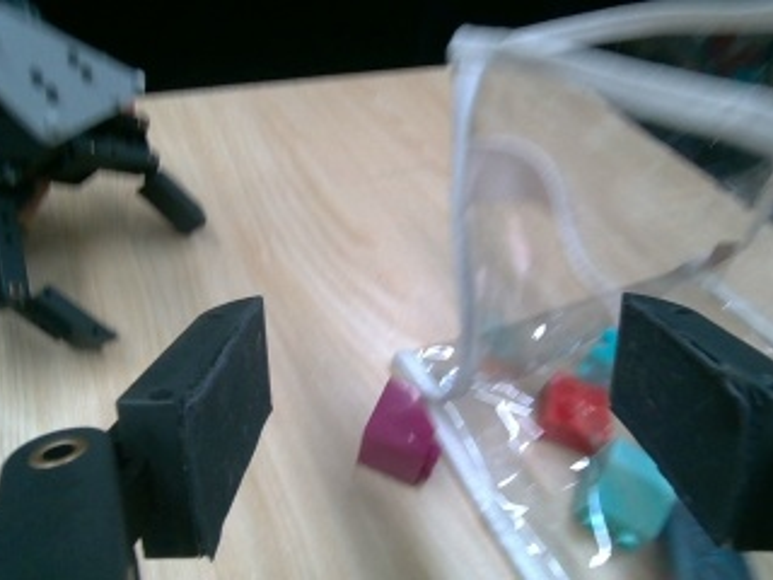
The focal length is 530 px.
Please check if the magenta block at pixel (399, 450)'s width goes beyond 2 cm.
yes
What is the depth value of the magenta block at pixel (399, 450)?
224 mm
